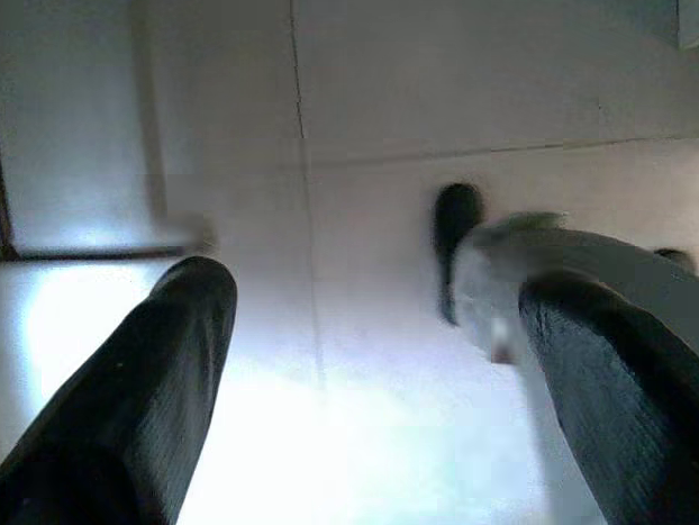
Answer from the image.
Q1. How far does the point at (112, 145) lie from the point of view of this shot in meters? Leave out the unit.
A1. 0.637

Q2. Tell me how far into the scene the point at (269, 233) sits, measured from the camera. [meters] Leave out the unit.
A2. 0.645

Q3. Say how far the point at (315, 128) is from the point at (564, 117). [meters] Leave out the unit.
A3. 0.325

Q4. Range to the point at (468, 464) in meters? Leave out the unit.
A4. 0.690

